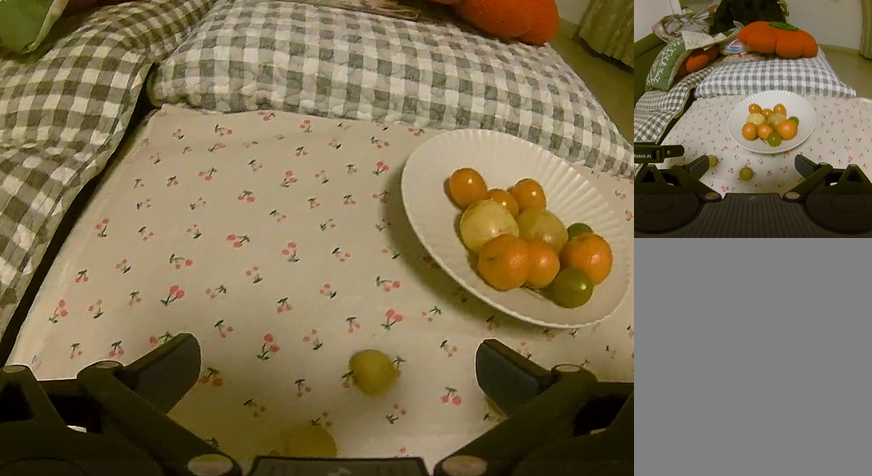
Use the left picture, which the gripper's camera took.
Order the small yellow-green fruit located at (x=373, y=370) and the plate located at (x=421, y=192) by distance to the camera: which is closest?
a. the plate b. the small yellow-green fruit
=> b. the small yellow-green fruit
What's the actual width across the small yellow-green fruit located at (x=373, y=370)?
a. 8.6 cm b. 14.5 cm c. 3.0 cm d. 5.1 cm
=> c. 3.0 cm
